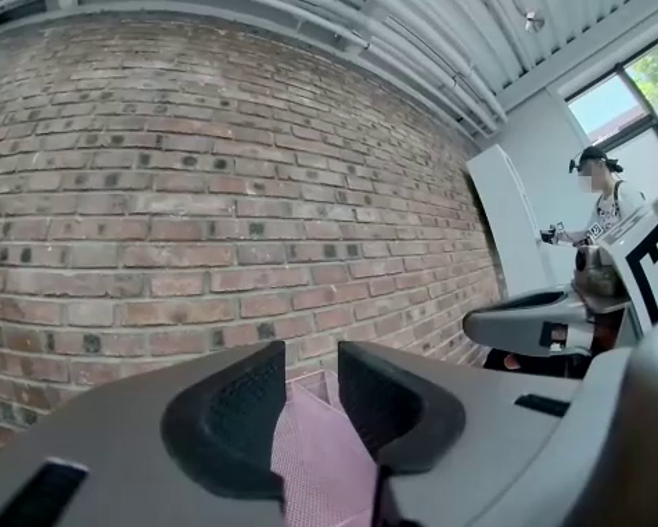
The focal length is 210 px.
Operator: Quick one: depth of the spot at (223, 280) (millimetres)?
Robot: Around 417 millimetres.
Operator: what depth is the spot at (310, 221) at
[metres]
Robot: Around 0.56 metres.
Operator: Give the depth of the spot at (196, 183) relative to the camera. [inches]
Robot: Around 16 inches.
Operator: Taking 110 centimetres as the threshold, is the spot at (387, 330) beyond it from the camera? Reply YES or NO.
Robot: NO.
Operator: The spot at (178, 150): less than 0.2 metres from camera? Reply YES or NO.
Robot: NO.
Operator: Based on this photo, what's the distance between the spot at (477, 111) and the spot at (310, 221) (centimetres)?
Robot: Around 205 centimetres.
